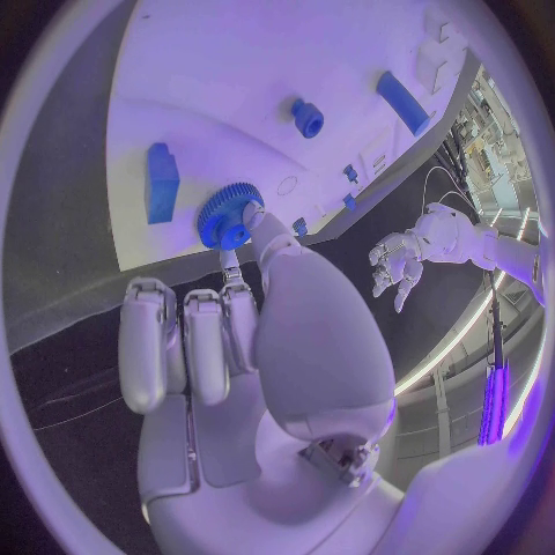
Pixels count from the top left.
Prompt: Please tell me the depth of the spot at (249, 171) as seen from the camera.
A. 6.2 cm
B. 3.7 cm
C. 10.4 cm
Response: C

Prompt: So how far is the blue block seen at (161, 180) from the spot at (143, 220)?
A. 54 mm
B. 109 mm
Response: A

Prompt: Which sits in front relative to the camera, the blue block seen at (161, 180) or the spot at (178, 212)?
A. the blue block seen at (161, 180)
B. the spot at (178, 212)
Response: A

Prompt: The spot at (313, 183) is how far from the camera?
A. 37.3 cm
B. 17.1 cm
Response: B

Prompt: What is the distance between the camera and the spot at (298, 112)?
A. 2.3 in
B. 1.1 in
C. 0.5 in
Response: A

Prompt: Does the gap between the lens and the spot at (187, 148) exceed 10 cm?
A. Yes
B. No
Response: B

